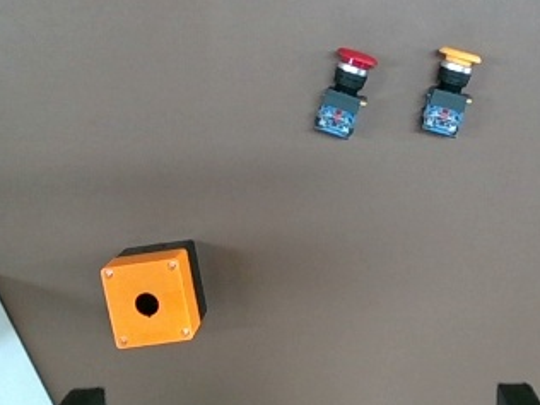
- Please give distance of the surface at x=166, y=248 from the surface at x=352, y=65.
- The distance is about 25.5 cm.
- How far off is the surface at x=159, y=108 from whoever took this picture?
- 63.8 cm from the camera.
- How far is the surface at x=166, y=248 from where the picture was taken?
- It's roughly 66.7 cm from the lens.
